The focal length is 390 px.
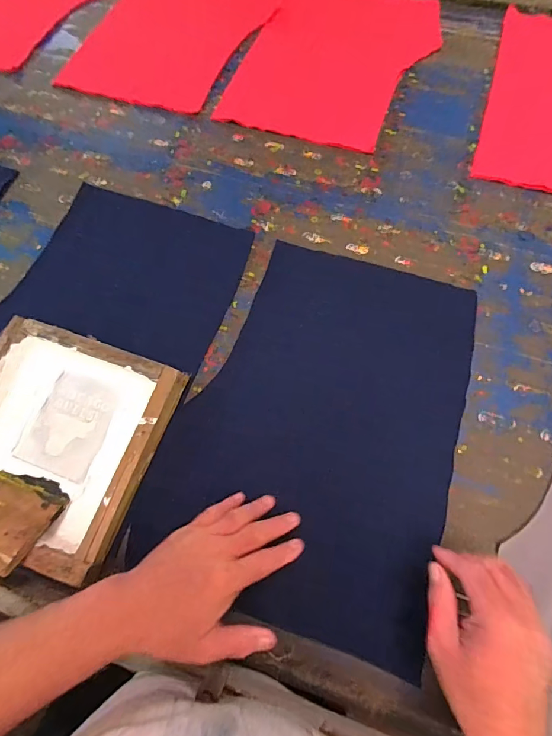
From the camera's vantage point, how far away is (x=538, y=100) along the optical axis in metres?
0.687

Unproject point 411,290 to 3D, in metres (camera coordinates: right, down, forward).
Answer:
(0.200, -0.114, 0.575)

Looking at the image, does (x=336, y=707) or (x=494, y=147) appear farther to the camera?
(x=494, y=147)

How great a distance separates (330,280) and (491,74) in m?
0.538

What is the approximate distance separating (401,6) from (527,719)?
111.0 cm

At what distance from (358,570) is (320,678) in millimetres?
121

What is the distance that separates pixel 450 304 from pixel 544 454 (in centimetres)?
22.4

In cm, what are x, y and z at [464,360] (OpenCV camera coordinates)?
(25.3, -1.0, 52.8)

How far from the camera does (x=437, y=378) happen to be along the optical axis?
20.75 inches

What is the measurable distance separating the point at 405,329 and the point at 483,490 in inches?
8.97

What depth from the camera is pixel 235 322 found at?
56.5 centimetres

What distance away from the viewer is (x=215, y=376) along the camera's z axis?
0.538m

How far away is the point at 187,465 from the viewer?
50.7 cm

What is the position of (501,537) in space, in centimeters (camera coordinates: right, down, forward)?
(25.9, 19.3, 45.6)

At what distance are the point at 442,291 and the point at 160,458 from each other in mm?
452

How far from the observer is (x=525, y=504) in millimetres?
469

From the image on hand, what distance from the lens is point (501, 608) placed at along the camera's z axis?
326 mm

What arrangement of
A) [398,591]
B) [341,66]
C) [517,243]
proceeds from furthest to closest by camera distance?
1. [341,66]
2. [517,243]
3. [398,591]

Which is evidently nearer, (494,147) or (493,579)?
(493,579)

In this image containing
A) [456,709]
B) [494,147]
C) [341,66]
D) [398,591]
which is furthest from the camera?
[341,66]

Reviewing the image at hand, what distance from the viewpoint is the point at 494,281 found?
0.572 m

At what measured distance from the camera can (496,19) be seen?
0.771 meters
